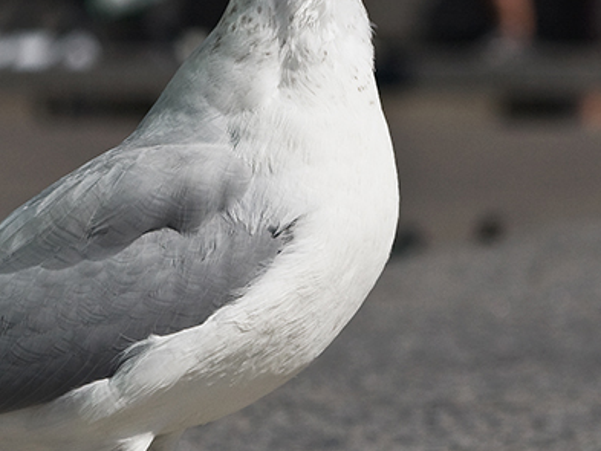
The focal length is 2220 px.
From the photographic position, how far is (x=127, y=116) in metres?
16.1

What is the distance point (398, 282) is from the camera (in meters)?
7.97

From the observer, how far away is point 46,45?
19.4 metres

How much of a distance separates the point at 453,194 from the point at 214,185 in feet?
27.9

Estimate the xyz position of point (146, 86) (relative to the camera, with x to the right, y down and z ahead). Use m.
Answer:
(-1.15, -1.03, 16.46)

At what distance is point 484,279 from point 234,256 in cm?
487

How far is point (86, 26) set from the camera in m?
19.5

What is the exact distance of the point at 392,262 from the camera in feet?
28.0

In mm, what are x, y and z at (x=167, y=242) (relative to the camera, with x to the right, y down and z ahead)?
(-192, 24, 3201)

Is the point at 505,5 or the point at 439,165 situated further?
the point at 505,5

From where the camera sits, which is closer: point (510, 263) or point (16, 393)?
point (16, 393)

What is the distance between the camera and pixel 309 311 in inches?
124

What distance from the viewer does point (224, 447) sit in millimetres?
5227

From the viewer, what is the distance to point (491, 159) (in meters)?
13.5

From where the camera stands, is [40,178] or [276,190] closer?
[276,190]

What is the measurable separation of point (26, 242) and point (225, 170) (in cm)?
31

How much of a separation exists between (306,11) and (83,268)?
50cm

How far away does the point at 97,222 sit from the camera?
322 cm

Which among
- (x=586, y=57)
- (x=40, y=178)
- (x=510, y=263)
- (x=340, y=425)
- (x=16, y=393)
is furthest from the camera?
(x=586, y=57)

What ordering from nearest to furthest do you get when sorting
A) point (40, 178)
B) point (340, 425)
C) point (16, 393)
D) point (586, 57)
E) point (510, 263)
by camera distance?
1. point (16, 393)
2. point (340, 425)
3. point (510, 263)
4. point (40, 178)
5. point (586, 57)

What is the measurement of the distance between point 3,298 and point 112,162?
26 centimetres

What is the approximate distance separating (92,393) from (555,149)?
11161mm

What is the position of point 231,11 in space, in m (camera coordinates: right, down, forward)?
(-0.10, -0.32, 3.32)
